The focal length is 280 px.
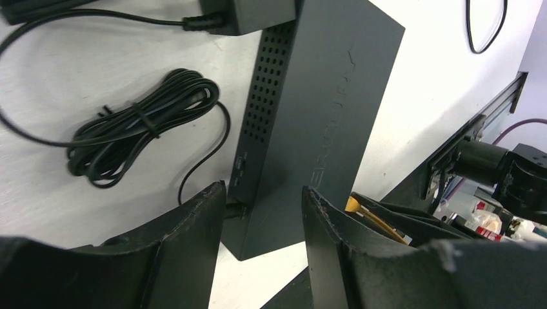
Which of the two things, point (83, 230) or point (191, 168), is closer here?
point (83, 230)

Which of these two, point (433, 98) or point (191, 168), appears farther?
point (433, 98)

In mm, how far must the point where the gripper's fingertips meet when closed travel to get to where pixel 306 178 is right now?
37

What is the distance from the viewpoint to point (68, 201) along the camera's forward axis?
115mm

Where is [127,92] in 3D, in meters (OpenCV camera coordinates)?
(-0.060, -0.027, 0.115)

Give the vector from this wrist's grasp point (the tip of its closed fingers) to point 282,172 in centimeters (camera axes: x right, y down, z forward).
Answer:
(1.1, -0.9, 0.9)

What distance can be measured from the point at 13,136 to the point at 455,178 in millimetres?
591

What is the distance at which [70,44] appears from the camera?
97 mm

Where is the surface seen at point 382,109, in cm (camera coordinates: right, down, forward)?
(10.2, -4.4, 25.6)

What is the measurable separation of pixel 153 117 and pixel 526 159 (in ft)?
1.489

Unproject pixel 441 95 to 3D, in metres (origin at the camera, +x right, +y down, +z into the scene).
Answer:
(0.205, -0.076, 0.334)

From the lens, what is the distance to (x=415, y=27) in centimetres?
24.0

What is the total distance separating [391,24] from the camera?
0.173 metres

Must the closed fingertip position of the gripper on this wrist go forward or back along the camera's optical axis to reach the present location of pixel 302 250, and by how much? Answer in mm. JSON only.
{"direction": "forward", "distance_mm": 104}

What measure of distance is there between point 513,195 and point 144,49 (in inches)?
18.28

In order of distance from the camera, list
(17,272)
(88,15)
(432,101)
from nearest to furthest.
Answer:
(17,272) → (88,15) → (432,101)

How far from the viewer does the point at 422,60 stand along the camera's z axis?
27.0 centimetres

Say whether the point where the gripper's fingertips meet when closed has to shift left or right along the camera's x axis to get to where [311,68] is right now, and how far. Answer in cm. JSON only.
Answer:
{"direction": "right", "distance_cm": 2.6}

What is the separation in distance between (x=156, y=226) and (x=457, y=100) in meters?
0.420

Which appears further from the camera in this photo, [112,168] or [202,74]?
[202,74]

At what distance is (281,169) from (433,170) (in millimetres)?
335

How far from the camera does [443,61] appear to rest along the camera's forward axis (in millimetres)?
303

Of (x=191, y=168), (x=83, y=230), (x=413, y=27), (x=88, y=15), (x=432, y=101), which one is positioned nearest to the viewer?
(x=88, y=15)

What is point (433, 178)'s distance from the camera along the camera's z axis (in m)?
0.411

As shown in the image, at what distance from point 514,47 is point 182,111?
0.587m

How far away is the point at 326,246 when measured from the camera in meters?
0.079

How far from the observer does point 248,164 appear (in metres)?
0.154
